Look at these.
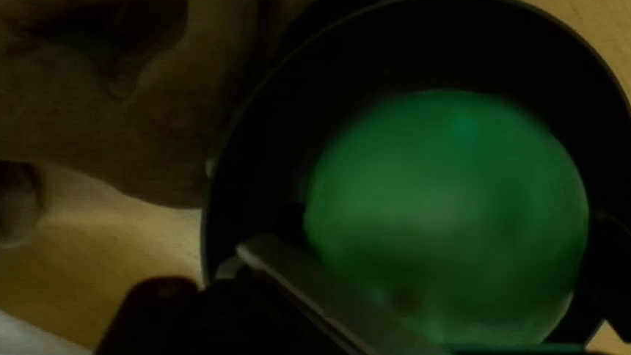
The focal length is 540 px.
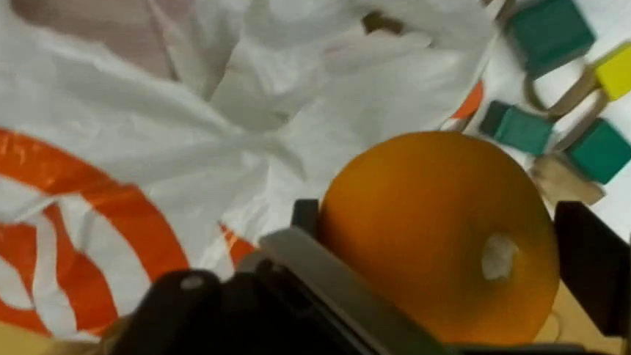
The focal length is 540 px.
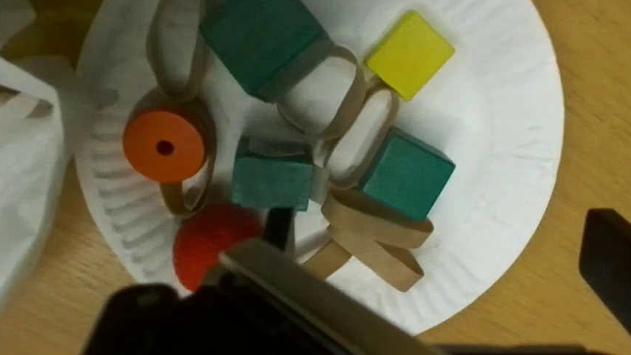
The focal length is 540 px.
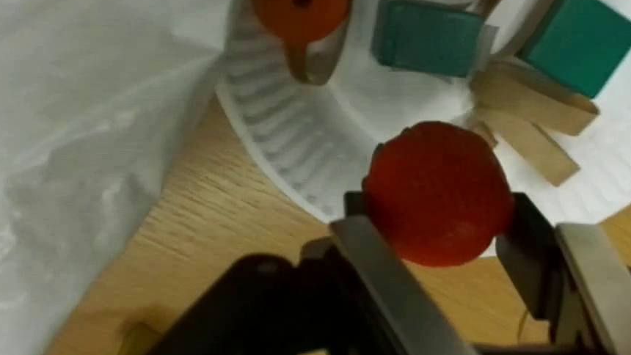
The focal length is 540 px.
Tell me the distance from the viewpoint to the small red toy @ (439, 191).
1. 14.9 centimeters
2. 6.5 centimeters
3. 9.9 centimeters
1
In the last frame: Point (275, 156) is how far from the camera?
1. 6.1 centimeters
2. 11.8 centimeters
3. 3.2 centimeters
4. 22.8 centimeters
4
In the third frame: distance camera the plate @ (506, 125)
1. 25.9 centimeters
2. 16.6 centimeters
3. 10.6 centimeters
1
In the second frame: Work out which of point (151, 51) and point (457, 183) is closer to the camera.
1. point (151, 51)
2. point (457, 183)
2
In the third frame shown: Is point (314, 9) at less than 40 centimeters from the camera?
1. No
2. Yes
2
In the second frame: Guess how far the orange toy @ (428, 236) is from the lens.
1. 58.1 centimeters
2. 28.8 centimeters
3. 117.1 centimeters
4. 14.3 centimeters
4
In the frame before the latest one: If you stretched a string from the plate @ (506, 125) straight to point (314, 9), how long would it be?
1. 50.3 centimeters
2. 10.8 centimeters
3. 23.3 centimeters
2
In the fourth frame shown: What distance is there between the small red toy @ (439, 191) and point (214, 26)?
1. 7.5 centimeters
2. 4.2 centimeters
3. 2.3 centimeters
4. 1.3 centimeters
1
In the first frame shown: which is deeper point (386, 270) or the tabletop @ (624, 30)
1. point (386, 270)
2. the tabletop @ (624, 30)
2
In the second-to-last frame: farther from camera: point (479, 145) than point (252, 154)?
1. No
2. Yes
2
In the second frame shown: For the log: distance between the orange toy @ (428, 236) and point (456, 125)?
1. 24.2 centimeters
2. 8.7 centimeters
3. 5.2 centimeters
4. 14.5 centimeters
1
